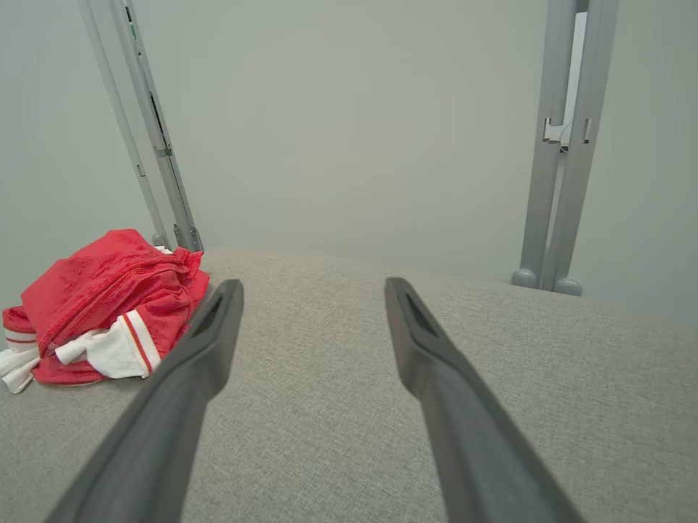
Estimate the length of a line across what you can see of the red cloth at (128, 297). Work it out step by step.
Real size ≈ 22.1 cm
Endpoints: (39, 349), (200, 257)
Size in pixels = √((200 − 39)² + (349 − 257)²) = 185 px
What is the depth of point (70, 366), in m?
0.351
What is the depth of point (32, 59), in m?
0.824
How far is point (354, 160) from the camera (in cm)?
78.2
